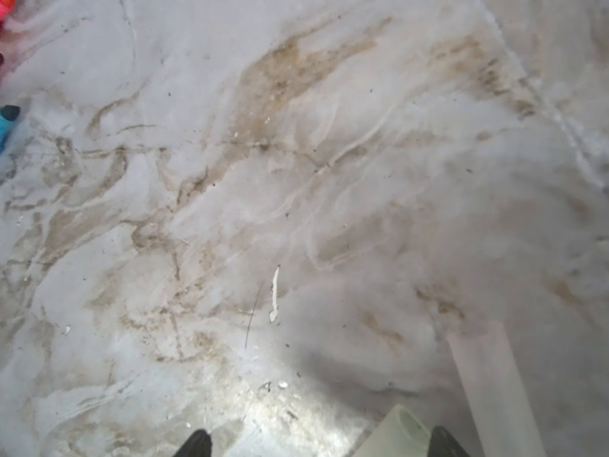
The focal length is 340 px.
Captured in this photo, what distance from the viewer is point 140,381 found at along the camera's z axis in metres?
0.145

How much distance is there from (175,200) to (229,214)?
2.6 centimetres

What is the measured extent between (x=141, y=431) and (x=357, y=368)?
3.99 inches

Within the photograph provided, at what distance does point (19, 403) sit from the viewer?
0.570 ft

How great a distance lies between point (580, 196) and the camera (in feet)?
0.297

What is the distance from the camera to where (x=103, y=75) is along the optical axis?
0.519 ft

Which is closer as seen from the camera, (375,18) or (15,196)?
(375,18)

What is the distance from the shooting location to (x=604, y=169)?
89mm

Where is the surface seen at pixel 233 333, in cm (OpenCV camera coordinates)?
(-2.7, 3.8, 12.9)

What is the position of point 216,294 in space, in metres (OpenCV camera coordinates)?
(-0.034, 0.025, 0.133)

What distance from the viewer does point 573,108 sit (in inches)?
3.64

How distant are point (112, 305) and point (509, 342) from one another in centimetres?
15.6

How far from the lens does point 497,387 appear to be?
0.312 ft

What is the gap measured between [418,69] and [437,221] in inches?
1.77

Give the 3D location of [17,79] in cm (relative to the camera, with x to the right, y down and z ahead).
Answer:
(-14.2, -6.8, 18.0)

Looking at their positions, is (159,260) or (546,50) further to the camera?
(159,260)

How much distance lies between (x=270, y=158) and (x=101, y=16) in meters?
0.104

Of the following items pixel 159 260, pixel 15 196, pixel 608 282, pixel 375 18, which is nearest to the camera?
pixel 608 282

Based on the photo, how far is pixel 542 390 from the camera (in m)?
0.091

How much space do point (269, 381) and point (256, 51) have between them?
0.114 meters

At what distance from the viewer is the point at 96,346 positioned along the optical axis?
6.11 inches

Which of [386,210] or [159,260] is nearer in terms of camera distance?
[386,210]

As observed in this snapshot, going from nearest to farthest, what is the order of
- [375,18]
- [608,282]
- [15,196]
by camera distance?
[608,282], [375,18], [15,196]
